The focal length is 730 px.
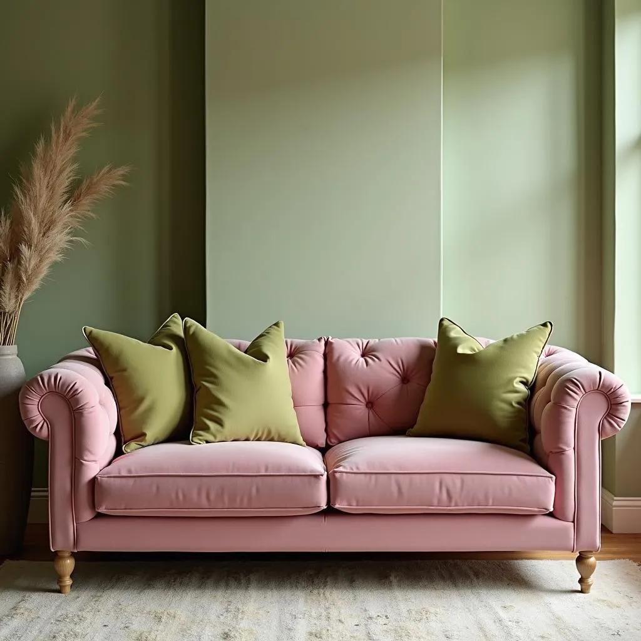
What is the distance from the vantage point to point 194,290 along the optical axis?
11.3ft

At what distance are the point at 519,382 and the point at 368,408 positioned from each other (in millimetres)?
611

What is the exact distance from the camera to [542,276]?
3.44 meters

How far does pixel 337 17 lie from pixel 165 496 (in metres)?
2.23

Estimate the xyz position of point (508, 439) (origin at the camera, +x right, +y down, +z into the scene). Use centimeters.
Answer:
(68, 43, 264)

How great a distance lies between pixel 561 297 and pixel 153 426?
1976 mm

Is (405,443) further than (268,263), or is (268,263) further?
(268,263)

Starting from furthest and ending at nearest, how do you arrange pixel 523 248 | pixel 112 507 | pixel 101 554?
pixel 523 248 > pixel 101 554 > pixel 112 507

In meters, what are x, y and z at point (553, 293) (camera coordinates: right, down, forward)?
(1.09, -0.13, 3.44)

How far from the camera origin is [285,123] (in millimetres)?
3328

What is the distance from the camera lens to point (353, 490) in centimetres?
239

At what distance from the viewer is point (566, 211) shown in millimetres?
3436

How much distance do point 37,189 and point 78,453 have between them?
126 cm

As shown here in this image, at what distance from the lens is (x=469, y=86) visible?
3.44m

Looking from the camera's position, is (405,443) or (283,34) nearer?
(405,443)

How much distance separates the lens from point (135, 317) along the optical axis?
135 inches

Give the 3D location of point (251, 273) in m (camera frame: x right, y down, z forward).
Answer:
(-0.31, -0.21, 3.33)

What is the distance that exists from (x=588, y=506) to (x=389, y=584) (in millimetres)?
725

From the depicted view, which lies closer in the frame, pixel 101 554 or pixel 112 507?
pixel 112 507

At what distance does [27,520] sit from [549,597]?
6.87ft

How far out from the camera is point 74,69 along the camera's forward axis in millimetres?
3404

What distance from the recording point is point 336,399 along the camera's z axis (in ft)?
9.77

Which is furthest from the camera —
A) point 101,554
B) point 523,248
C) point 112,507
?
point 523,248
